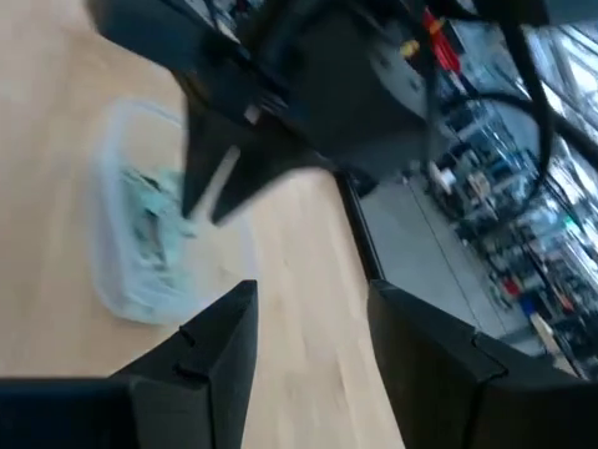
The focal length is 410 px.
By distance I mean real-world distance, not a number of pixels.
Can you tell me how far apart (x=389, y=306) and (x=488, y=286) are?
512.9 cm

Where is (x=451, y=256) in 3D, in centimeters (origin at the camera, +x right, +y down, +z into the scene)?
(178.3, 37.4, 484.2)

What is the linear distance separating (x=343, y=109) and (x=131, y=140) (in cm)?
19.8

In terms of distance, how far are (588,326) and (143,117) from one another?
2.949m

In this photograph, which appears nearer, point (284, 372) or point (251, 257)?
point (284, 372)

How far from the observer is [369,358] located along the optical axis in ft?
1.367

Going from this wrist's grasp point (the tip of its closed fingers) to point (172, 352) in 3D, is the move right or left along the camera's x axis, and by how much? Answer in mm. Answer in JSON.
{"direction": "left", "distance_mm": 24}

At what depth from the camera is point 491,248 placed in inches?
186.85

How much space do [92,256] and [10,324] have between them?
0.190ft

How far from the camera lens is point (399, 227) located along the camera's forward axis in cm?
440.6

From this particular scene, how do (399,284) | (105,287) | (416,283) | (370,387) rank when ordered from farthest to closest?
(416,283) > (399,284) > (370,387) > (105,287)

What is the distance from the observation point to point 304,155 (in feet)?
0.670

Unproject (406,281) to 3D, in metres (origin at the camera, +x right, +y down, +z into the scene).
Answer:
(0.949, 0.504, 3.637)

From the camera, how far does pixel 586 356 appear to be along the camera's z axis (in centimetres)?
248.8

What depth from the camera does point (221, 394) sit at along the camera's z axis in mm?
64

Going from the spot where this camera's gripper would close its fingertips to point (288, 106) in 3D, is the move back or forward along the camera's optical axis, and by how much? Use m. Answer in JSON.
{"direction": "forward", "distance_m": 0.066}

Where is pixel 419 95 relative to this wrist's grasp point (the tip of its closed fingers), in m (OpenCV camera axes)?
(0.042, -0.068, 0.045)

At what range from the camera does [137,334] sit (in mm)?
213

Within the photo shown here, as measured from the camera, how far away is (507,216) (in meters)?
4.670

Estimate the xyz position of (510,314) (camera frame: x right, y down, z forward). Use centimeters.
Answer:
(232.6, 100.0, 457.8)

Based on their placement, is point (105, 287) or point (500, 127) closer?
point (105, 287)

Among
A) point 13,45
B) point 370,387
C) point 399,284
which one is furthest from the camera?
point 399,284

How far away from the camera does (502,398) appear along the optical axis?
0.055 meters

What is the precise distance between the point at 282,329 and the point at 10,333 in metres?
0.197

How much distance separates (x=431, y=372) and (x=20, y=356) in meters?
0.169

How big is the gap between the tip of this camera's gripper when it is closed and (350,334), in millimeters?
319

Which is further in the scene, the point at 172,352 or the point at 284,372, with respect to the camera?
the point at 284,372
